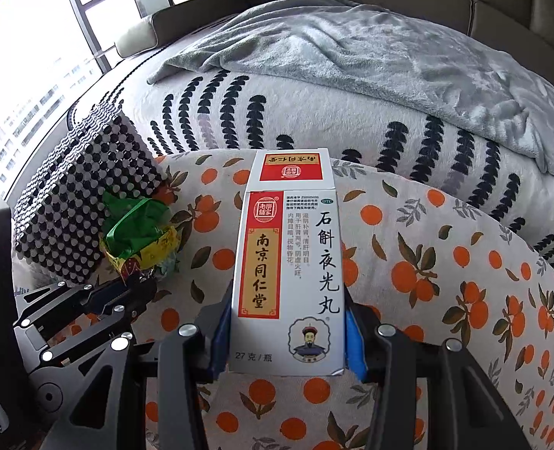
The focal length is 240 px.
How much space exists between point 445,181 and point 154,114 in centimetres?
50.1

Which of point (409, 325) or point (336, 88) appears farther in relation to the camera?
point (336, 88)

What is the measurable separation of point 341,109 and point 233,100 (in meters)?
0.157

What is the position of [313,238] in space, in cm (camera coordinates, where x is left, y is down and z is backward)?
(-1.6, 0.6, -10.5)

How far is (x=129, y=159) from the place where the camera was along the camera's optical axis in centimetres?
20.6

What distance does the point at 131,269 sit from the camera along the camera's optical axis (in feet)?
0.507

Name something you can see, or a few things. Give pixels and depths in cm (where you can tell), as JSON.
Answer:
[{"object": "white medicine box", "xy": [287, 271], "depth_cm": 10.0}, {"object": "sofa", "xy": [517, 10]}, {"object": "cushion", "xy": [459, 287], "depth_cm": 15.7}]

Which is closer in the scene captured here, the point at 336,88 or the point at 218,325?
the point at 218,325

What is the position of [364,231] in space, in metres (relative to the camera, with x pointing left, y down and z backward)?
(-0.076, 0.006, -0.197)

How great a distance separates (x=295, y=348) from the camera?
0.282 ft

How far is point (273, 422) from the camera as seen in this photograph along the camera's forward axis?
0.435 feet

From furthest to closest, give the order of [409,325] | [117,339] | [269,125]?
[269,125] → [409,325] → [117,339]

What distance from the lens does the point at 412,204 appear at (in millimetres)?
202

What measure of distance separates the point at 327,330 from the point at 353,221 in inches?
5.24

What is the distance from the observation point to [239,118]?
319 mm

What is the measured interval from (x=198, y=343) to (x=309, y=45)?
0.388 m

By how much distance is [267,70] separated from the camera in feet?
0.963

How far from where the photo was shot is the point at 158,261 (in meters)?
0.177
